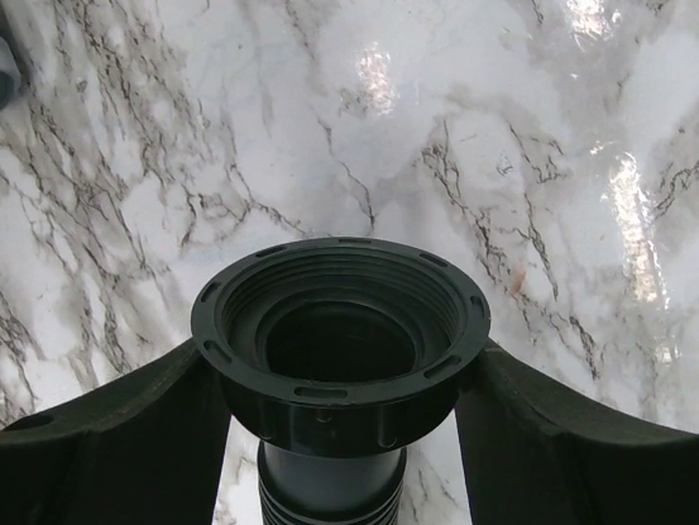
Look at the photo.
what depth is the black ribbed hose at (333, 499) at 12 cm
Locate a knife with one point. can't see any knife
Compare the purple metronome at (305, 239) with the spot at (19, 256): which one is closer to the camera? no purple metronome in this image
